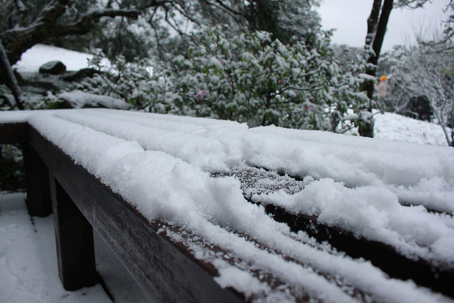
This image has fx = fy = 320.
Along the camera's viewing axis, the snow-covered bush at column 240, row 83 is 271.4 centimetres out.
